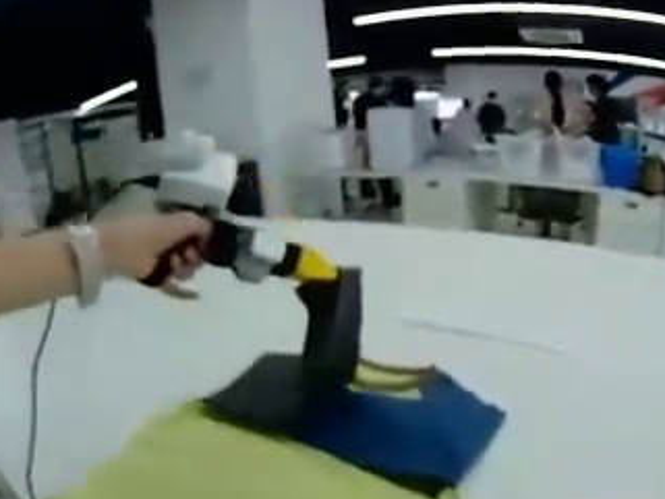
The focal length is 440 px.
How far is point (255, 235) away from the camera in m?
0.371

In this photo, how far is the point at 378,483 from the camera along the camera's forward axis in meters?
0.365

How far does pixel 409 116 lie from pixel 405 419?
241.0cm

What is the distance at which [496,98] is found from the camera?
19.759ft

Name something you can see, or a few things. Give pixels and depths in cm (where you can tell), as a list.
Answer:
- shirt [332, 336]: 40.7 cm
- white table [630, 388]: 45.6 cm
- white pillar [247, 67]: 294.4 cm
- cable [34, 388]

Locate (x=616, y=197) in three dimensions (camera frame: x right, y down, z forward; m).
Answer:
(1.510, -0.341, 1.999)

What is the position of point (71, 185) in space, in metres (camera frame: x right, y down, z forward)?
(-3.736, -1.080, 5.562)

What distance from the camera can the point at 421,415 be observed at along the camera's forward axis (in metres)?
0.455

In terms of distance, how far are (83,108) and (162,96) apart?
2.982 metres

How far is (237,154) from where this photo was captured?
316.4 cm

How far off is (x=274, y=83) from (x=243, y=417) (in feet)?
9.881

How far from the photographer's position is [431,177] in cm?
254.7

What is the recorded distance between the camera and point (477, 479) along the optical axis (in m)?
0.355

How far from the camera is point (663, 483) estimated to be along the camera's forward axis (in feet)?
0.971

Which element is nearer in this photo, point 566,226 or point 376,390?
point 376,390

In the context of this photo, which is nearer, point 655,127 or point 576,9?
point 576,9

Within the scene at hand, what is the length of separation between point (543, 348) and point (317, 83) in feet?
11.042

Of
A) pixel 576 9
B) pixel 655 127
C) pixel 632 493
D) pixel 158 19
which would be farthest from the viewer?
pixel 655 127
